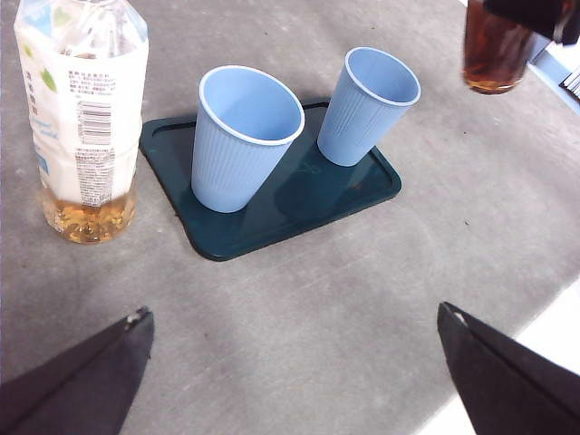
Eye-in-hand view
If this photo were printed on thin paper, held up to a light and viewed from the back, on which side would the bottle seen at x=83, y=49 be: right or left?
Right
Would lifting the bottle seen at x=83, y=49 straight up in the picture leave it on the right side of the image?
No
